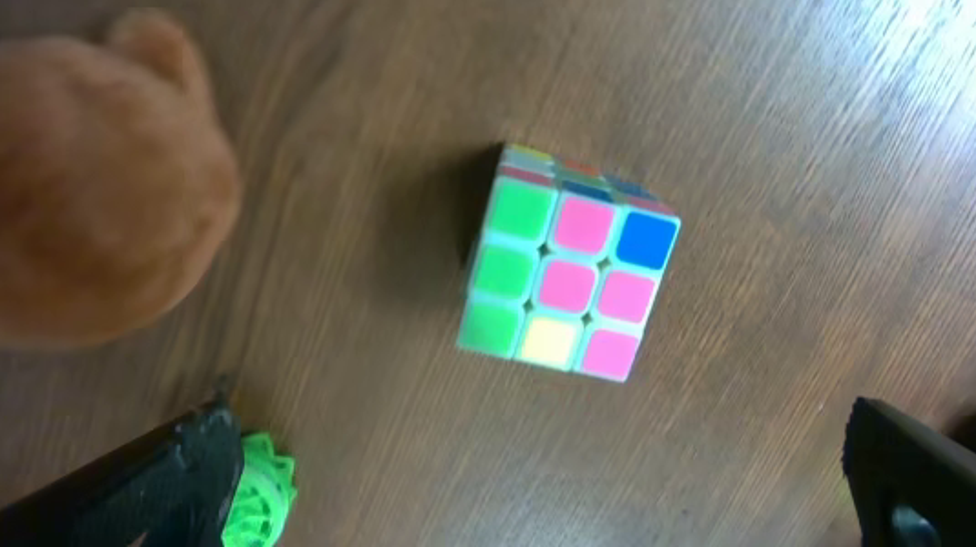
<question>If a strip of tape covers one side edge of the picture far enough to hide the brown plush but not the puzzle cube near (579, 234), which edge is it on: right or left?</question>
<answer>left</answer>
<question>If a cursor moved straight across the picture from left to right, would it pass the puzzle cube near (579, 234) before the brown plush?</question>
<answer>no</answer>
